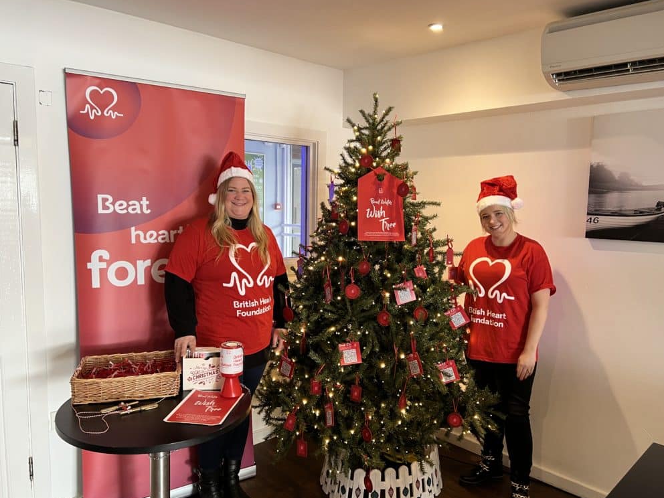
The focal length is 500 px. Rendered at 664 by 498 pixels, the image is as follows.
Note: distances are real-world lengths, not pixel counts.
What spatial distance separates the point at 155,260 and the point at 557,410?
2335 mm

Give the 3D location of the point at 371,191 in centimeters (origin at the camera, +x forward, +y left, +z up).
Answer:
(235, -19, 27)

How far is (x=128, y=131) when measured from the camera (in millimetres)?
2472

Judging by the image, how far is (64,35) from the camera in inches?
91.1

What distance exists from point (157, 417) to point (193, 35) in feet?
6.69

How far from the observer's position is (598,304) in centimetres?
261

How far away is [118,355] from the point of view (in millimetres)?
2091

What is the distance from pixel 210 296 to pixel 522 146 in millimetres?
1937

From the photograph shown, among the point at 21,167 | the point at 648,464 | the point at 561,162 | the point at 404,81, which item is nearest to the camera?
the point at 648,464

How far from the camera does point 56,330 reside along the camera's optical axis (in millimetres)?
2378

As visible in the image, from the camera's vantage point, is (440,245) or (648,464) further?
(440,245)

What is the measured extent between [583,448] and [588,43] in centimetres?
205

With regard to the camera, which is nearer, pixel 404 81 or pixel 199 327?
pixel 199 327

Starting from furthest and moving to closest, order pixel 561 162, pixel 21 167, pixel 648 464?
pixel 561 162, pixel 21 167, pixel 648 464

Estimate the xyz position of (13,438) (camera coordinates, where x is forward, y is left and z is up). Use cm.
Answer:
(230, 147, -87)

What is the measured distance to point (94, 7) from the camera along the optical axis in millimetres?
2384

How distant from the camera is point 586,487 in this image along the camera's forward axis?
8.74 feet

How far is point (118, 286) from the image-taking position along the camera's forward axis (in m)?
2.48

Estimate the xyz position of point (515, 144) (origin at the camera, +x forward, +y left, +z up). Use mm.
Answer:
(2922, -1069, 612)

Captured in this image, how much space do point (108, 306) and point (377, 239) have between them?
1.36m

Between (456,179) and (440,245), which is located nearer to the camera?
(440,245)

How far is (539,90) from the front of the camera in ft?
8.47

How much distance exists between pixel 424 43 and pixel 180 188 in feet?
5.30
